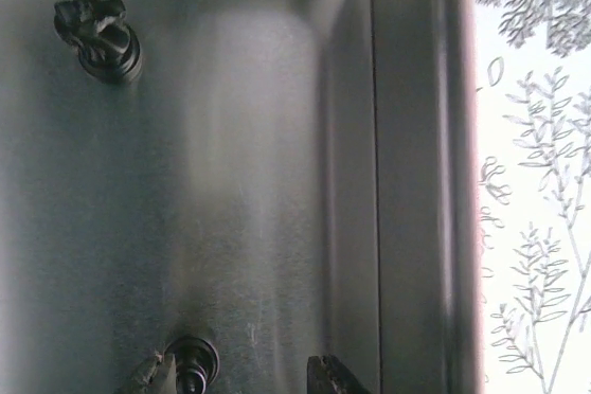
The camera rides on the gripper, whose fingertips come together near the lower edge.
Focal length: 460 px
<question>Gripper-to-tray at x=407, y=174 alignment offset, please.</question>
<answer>Shift 4.1 cm to the right and 3.2 cm up.</answer>
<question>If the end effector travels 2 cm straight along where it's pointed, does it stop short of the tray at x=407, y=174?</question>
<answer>yep</answer>
